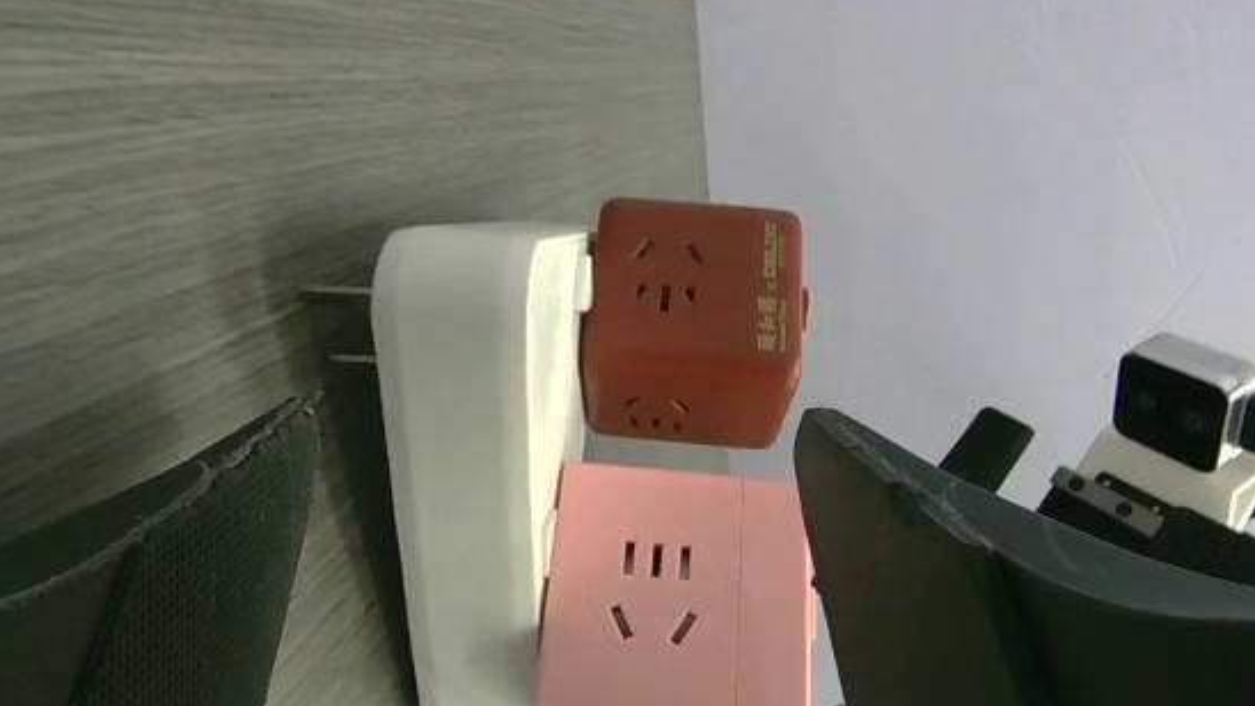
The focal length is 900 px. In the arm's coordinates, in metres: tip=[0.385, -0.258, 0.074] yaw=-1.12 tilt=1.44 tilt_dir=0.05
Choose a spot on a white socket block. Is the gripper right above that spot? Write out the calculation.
White socket block: pixel (477, 303)
Where the gripper would land: (248, 435)
Offset right in the image ≈ 0.007 m
Offset up in the image ≈ 0.023 m
Image right, in the arm's axes = (cos(yaw), sin(yaw)) = (cos(-1.12), sin(-1.12)) = (0.436, -0.900)
Image up, in the arm's axes = (-sin(yaw), cos(yaw)) = (0.900, 0.436)
Move = offset right · image right + offset up · image up = 0.007 · (0.436, -0.900) + 0.023 · (0.900, 0.436) = (0.024, 0.004) m
New position = tip + move = (0.385, -0.258) + (0.024, 0.004) = (0.409, -0.254) m
Distance to move = √(0.024² + 0.004²) = 0.024 m
Lined up (within 0.02 m)? 0.024 ≥ 0.02, so no
